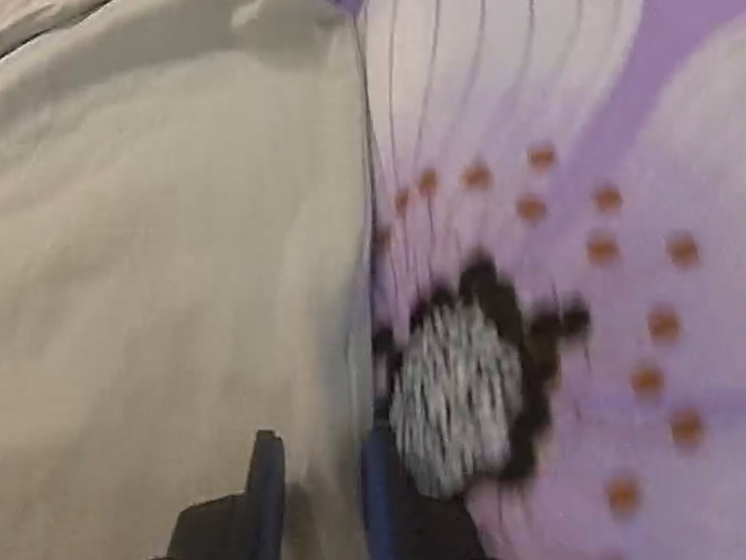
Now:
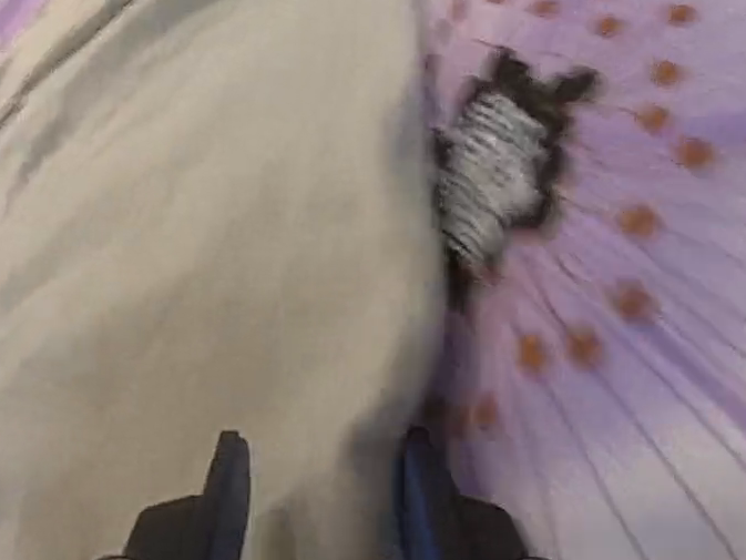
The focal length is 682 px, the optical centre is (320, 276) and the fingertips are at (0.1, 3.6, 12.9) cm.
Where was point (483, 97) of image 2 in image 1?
[451, 309]
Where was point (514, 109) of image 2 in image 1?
[488, 333]
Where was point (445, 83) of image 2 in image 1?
[399, 270]
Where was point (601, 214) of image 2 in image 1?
[579, 478]
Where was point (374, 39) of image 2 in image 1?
[308, 177]
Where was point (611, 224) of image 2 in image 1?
[590, 491]
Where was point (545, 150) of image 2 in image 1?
[523, 395]
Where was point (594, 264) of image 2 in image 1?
[569, 530]
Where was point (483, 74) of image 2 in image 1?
[451, 277]
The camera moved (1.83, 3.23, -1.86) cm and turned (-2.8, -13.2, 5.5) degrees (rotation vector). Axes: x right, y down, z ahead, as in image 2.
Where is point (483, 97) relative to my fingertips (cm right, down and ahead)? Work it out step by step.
Same point in image 1: (451, 309)
Lens distortion: small
With the camera's turn undone = (451, 309) rotated by (2.8, 13.2, -5.5) degrees = (625, 255)
Parallax in y = 255 − 97 = 158 px
Pixels from centre = 255 − 276 = -21 px
Depth = (focal length × move down − pixels from centre × move ahead) / parallax = (682 × 3.23 − (-21) × (-1.86)) / 158 = (2202.86 − 39.06) / 158 = 2163.8 / 158 = 13.7 cm
Right of the camera ≈ 3.4 cm
Down from the camera ≈ -3.8 cm
From the fingertips = (right, down, depth) − fingertips = (3.4, -3.8, 13.7) − (0.1, 3.6, 12.9) = (3.3, -7.4, 0.8) cm
Between the fingers? no
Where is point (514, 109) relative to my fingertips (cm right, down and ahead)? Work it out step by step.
Same point in image 1: (488, 333)
Lens distortion: small
With the camera's turn undone = (488, 333) rotated by (2.8, 13.2, -5.5) degrees = (671, 277)
Parallax in y = 277 − 109 = 168 px
Pixels from centre = 277 − 276 = 1 px
Depth = (focal length × move down − pixels from centre × move ahead) / parallax = (682 × 3.23 − 1 × (-1.86)) / 168 = (2202.86 − (-1.86)) / 168 = 2204.72 / 168 = 13.1 cm
Right of the camera ≈ 3.9 cm
Down from the camera ≈ -3.4 cm
From the fingertips = (right, down, depth) − fingertips = (3.9, -3.4, 13.1) − (0.1, 3.6, 12.9) = (3.8, -7.0, 0.2) cm
Between the fingers? no
